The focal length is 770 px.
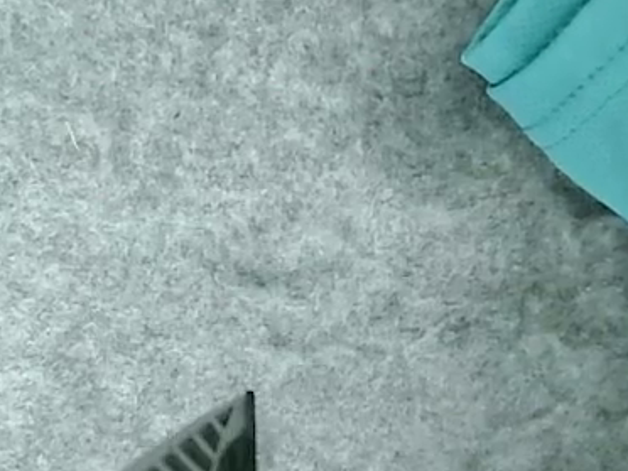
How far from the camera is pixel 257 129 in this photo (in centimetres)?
15.8

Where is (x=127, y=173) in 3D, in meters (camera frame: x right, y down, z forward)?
(-0.039, -0.013, 0.160)

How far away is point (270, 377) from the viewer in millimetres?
182

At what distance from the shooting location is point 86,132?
0.513 ft

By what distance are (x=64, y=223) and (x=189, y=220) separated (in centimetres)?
2.6

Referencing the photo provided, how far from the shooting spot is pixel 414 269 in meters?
0.174

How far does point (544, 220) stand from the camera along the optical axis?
17.1 cm

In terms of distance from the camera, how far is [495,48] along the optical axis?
0.148 metres

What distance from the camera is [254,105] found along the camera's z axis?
0.156 metres

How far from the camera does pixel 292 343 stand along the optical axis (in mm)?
179

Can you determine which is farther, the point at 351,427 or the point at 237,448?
the point at 351,427

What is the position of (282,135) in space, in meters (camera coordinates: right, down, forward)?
(-0.006, -0.020, 0.159)

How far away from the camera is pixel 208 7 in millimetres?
147

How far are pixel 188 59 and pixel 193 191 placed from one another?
2.7cm

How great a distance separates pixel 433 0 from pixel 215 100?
0.151 ft

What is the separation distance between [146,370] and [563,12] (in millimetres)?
117

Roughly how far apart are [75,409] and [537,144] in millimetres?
122

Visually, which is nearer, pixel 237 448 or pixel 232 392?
pixel 237 448

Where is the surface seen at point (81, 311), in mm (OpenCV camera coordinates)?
(-52, 17, 172)

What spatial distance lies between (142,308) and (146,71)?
0.173ft

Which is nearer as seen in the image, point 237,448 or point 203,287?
point 237,448
